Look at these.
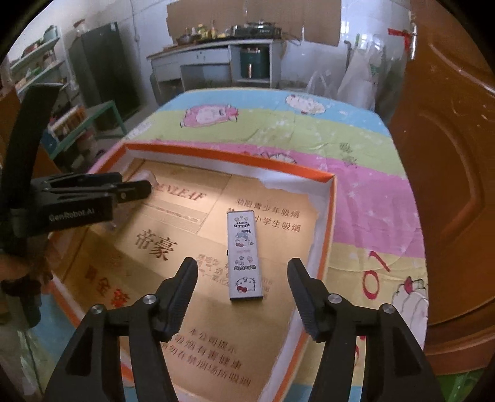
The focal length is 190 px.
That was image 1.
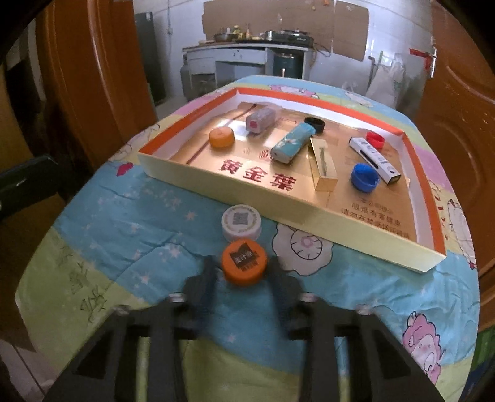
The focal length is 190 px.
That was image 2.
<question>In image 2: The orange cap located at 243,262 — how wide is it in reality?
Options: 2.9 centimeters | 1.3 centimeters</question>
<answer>2.9 centimeters</answer>
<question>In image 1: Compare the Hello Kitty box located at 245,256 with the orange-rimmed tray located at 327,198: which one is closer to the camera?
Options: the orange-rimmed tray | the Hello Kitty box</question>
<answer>the Hello Kitty box</answer>
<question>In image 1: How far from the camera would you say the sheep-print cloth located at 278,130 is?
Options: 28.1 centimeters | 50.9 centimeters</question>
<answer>28.1 centimeters</answer>
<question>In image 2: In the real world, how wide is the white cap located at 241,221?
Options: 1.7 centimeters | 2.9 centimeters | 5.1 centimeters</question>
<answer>2.9 centimeters</answer>
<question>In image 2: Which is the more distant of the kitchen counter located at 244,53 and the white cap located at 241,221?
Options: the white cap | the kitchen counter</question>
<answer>the kitchen counter</answer>
